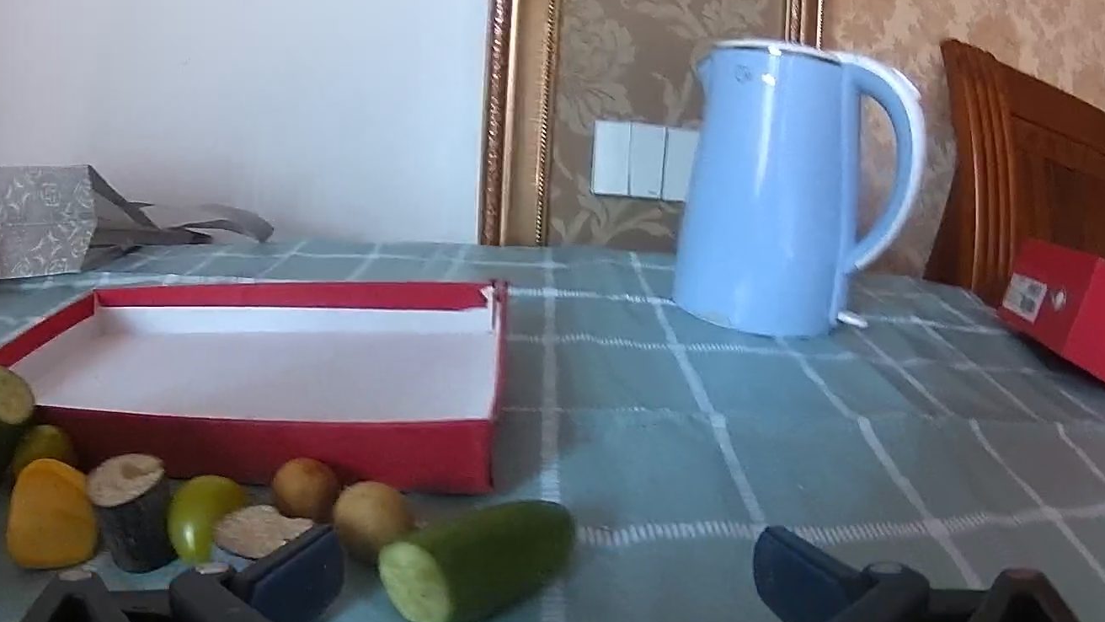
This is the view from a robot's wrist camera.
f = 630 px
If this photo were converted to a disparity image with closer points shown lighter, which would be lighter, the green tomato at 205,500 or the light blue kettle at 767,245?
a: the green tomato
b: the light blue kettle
a: the green tomato
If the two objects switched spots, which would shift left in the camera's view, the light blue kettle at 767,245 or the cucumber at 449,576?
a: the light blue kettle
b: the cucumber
a: the light blue kettle
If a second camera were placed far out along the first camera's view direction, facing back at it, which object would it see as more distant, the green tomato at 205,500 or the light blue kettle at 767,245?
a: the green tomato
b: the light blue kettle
a: the green tomato
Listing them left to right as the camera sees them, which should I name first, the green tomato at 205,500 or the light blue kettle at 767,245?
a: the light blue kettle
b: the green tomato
b: the green tomato
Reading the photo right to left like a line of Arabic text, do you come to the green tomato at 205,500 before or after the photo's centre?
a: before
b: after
b: after
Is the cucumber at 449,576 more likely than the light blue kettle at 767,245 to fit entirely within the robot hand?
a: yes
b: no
a: yes
